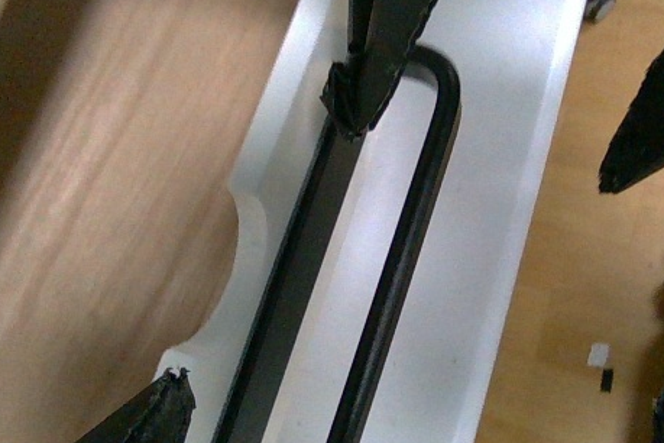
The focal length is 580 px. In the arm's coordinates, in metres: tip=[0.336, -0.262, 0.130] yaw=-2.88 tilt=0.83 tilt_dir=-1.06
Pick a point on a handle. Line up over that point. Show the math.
Handle: pixel (385, 320)
Going straight down, the gripper lands at: (475, 408)
Gap right in the image ≈ -0.014 m
Gap up in the image ≈ 0.019 m
Image right, in the arm's axes = (cos(yaw), sin(yaw)) = (cos(-2.88), sin(-2.88)) = (-0.966, -0.259)
Image up, in the arm's axes = (-sin(yaw), cos(yaw)) = (0.259, -0.966)
Move = gap right × image right + gap up × image up = -0.014 × (-0.966, -0.259) + 0.019 × (0.259, -0.966) = (0.018, -0.015) m
Goal = tip + move = (0.336, -0.262) + (0.018, -0.015) = (0.354, -0.277) m
Distance to move = √(0.018² + (-0.015)²) = 0.023 m
Already lined up (within 0.02 m)? 0.023 ≥ 0.02, so no
